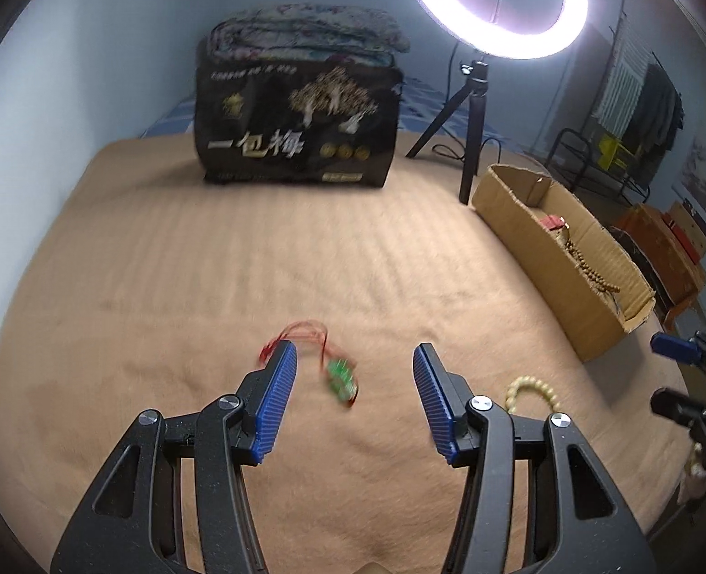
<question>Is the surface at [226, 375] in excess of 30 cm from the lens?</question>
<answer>no</answer>
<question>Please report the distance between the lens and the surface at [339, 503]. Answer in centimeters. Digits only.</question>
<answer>13.0</answer>
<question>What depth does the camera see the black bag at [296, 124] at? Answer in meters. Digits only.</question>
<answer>0.271</answer>
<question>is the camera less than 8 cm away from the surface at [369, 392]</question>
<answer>no</answer>
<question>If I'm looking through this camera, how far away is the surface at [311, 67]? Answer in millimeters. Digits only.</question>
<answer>228</answer>
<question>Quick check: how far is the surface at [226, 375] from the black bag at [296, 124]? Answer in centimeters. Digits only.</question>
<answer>26.0</answer>
